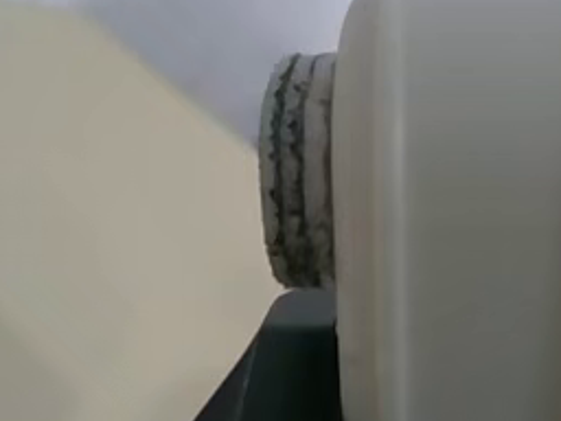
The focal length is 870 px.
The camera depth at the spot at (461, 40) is 2.5 in.
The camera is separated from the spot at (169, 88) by 32.3 in.
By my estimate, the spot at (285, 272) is 3.2 in from the camera.
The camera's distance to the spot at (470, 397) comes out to 2.4 in.
